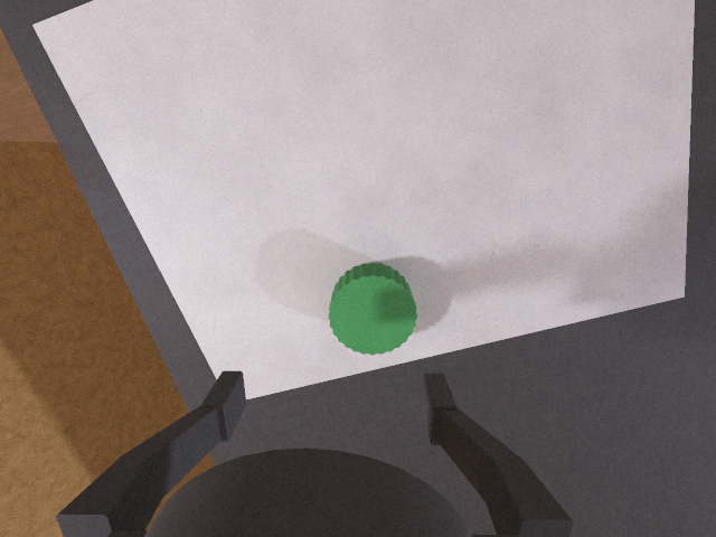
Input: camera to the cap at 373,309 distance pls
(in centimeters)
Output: 20 centimeters
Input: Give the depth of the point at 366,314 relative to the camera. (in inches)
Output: 8 inches
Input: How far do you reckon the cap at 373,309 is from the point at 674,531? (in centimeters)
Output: 35 centimeters
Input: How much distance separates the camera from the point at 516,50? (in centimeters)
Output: 17 centimeters
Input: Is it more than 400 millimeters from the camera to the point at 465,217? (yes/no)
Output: no
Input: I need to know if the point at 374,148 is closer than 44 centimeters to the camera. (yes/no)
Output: yes
